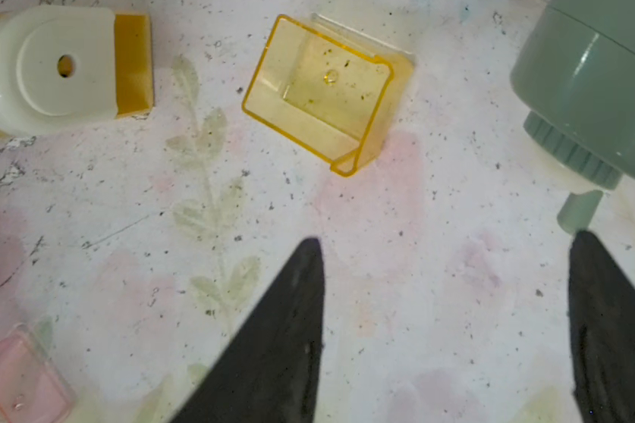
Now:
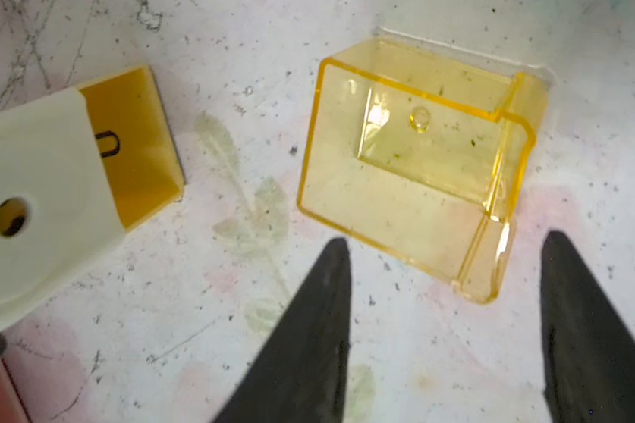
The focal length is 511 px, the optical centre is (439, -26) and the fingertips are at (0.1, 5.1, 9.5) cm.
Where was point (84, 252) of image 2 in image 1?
[93, 112]
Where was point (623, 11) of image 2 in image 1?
[466, 26]
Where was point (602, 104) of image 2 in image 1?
[445, 82]
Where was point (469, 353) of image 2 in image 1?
[333, 249]
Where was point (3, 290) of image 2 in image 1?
[56, 107]
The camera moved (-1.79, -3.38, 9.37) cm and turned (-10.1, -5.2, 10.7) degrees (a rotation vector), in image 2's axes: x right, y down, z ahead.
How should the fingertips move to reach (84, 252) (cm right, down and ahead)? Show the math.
Same point in image 1: (93, 112)
Lens distortion: small
Without the rotation = (93, 112) rotated by (10.1, 5.2, -10.7) degrees = (189, 66)
Disparity in y = 66 - 252 = -186 px
Pixels from centre = 66 - (-26) = 92 px
Depth = (focal length · move down - pixels from centre · move ahead) / disparity = (511 · (-3.38) - 92 · 9.37) / (-186) = (-1727.18 - 862.04) / (-186) = -2589.22 / (-186) = 13.9 cm
Right of the camera ≈ -9.7 cm
Down from the camera ≈ 7.1 cm
From the fingertips = (right, down, depth) - fingertips = (-9.7, 7.1, 13.9) - (0.1, 5.1, 9.5) = (-9.8, 2.0, 4.4) cm
Would the fingertips close on that exact spot? no
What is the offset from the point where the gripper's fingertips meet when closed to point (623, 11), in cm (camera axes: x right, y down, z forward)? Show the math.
Same point in image 1: (466, 26)
Lens distortion: small
Without the rotation = (466, 26) rotated by (10.1, 5.2, -10.7) degrees = (513, -74)
Disparity in x = 513 - 623 = -110 px
Pixels from centre = 513 - 439 = 74 px
Depth = (focal length · move right - pixels from centre · move ahead) / disparity = (511 · (-1.79) - 74 · 9.37) / (-110) = (-914.69 - 693.38) / (-110) = -1608.07 / (-110) = 14.6 cm
Right of the camera = (x - centre x) · depth / focal length = (623 - 439) · 14.6 / 511 = 5.3 cm
Down from the camera = (y - centre y) · depth / focal length = (11 - (-26)) · 14.6 / 511 = 1.1 cm
From the fingertips = (right, down, depth) - fingertips = (5.3, 1.1, 14.6) - (0.1, 5.1, 9.5) = (5.2, -4.0, 5.1) cm
Would the fingertips close on that exact spot? no
